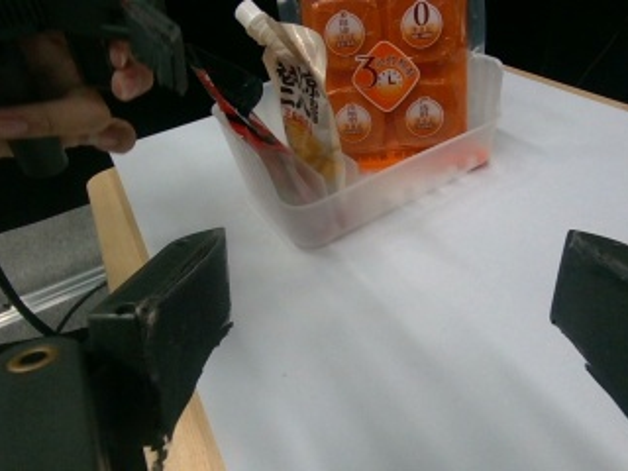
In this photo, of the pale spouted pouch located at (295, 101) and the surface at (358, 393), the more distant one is the pale spouted pouch located at (295, 101).
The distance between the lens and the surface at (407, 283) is twelve inches.
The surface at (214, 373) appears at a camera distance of eleven inches.
